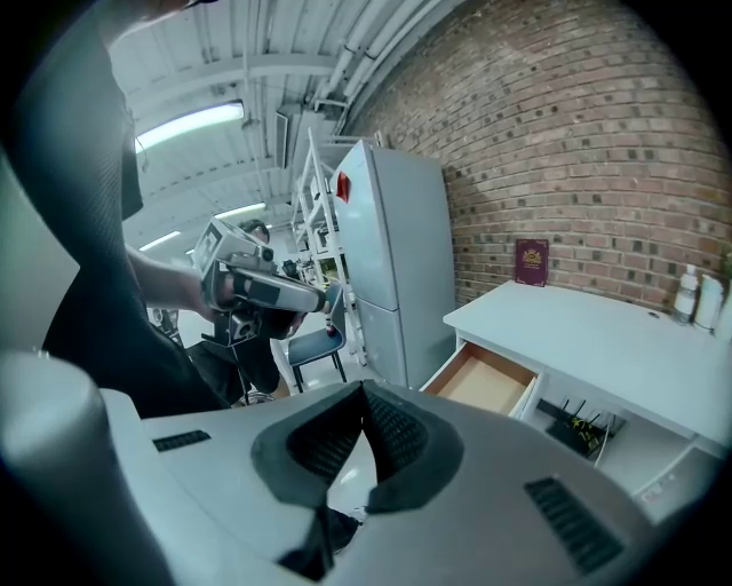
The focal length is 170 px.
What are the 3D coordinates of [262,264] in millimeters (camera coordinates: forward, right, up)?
(219, -143, 43)

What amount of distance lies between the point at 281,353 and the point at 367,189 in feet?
4.11

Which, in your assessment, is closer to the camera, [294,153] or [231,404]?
[231,404]

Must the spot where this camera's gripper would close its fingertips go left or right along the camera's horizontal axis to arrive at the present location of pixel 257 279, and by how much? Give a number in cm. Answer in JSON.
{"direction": "left", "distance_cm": 10.9}

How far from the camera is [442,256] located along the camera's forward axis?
0.98m

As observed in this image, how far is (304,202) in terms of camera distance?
185.7 centimetres

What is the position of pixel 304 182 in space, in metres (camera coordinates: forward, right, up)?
(1.580, -0.634, 1.195)

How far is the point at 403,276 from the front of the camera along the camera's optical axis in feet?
2.86

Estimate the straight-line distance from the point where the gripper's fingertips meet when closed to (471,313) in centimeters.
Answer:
61.9

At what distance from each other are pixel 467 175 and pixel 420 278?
686 mm

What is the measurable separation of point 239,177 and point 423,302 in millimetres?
3789

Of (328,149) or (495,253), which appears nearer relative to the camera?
(495,253)

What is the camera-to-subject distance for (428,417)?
66 mm

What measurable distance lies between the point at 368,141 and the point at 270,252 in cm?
158.6

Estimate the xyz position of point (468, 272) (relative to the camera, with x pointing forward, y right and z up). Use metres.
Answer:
(1.034, 0.677, 0.151)

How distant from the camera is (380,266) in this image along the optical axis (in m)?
0.85

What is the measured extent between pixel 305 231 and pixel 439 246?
186.0 cm

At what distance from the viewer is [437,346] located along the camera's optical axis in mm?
1117

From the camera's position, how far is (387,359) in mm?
1123

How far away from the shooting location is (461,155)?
0.78 meters

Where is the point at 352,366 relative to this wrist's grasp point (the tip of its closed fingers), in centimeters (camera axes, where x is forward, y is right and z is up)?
(140.8, -10.5, -59.4)

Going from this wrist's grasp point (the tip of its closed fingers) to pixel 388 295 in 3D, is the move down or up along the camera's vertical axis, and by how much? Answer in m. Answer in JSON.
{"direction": "up", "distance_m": 0.054}

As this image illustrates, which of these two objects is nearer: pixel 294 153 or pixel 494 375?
pixel 494 375

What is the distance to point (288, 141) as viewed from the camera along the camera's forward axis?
5.519 feet

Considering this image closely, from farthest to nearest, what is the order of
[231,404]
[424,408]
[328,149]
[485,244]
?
[328,149] > [485,244] > [231,404] > [424,408]

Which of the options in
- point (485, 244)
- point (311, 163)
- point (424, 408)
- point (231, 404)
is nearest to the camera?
point (424, 408)

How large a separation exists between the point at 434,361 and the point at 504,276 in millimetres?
719
